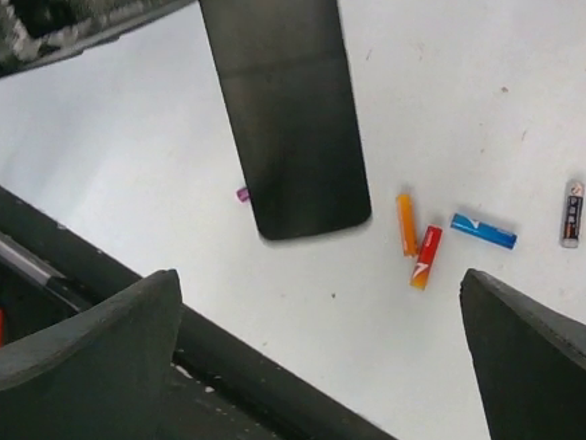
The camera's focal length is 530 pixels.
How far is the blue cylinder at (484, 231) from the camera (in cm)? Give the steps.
Real size ≈ 4.3 cm
Edges: (452, 219), (515, 243)
Size in pixels = √((515 - 452)² + (243 - 219)²) = 67 px
Depth = focal length · real size / size in pixels = 530 · 4.3 / 67 = 34.0 cm
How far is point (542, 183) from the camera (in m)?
0.350
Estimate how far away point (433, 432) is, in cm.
33.8
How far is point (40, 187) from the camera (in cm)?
46.5
